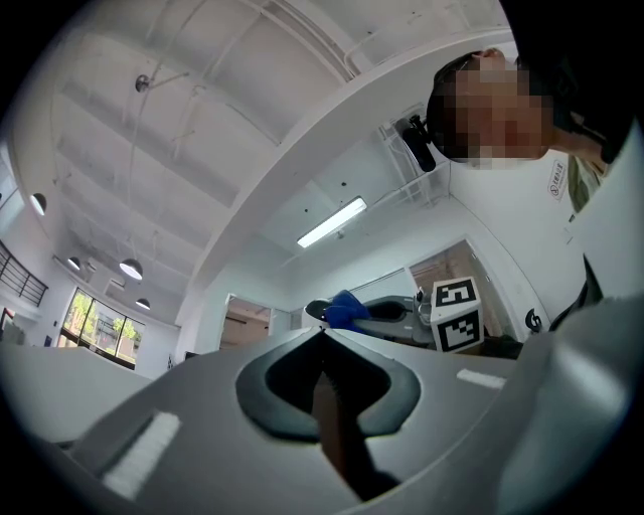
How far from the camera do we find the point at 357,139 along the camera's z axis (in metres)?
0.672

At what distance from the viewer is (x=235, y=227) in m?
1.068

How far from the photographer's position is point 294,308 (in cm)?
321.0

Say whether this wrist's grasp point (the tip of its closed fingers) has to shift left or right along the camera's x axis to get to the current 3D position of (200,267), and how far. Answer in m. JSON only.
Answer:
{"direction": "left", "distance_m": 1.364}

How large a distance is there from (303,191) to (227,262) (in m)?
1.744

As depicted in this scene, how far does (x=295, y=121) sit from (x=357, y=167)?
1.176m

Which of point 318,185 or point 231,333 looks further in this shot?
point 231,333

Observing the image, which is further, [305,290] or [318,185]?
[305,290]

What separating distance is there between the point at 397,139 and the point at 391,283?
2.111m

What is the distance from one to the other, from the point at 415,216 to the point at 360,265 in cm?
135.1

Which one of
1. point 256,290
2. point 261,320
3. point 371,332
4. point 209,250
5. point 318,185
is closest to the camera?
point 371,332

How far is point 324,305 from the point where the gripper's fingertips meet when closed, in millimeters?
143

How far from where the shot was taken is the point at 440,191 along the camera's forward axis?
87.83 inches

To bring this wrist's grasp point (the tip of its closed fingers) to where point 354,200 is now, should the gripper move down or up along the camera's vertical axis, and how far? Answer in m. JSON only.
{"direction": "up", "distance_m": 0.770}

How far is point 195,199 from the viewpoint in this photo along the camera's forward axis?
2.114 metres

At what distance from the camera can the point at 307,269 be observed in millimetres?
3622

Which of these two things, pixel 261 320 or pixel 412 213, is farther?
pixel 261 320

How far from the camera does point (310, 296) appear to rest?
10.197ft

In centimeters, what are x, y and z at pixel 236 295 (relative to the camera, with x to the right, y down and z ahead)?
(-158.6, 75.0, 257.9)

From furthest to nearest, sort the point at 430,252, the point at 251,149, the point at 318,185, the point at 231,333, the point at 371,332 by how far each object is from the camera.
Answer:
the point at 231,333 → the point at 318,185 → the point at 430,252 → the point at 251,149 → the point at 371,332

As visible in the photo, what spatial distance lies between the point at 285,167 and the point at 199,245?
10.804 ft

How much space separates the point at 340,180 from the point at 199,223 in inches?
109.80

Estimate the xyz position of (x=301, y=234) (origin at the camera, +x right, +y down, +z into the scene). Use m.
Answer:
(-0.453, -0.454, 3.329)

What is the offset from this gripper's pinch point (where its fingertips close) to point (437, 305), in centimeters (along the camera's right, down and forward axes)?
(14.1, 1.2, 5.4)

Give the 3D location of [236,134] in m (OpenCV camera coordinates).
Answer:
(-1.130, -1.617, 1.547)

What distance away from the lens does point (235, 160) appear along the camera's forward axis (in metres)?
1.820

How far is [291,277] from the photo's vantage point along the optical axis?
3.833 meters
